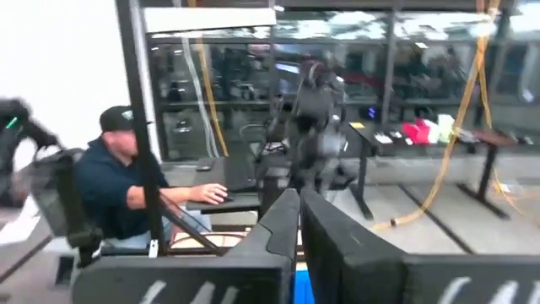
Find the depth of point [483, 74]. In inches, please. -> I'd estimate 151.5 inches.
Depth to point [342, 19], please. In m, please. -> Depth: 3.639 metres.
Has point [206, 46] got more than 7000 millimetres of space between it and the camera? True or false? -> false
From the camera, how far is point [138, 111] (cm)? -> 75.2 centimetres from the camera.
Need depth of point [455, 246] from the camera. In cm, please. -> 235.5 centimetres or so.
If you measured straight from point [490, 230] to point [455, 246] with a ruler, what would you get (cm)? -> 52.2 centimetres
